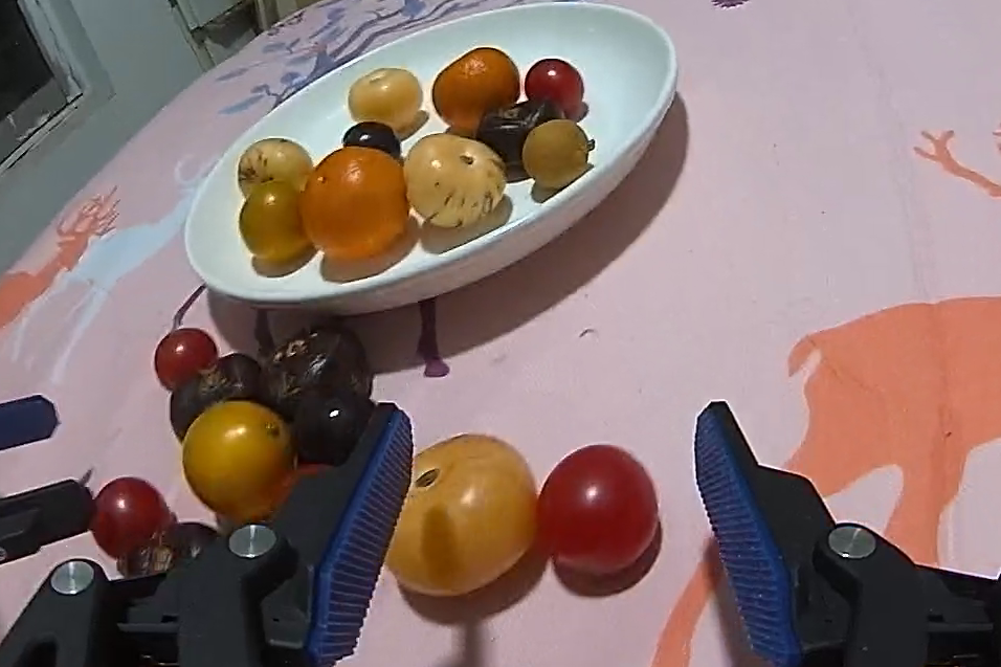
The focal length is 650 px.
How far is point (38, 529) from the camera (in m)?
0.134
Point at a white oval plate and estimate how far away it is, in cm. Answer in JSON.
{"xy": [624, 58], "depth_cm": 32.4}
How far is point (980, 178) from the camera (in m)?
0.211
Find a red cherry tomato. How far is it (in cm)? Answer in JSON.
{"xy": [595, 516], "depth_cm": 13.6}
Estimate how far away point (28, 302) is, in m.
0.352
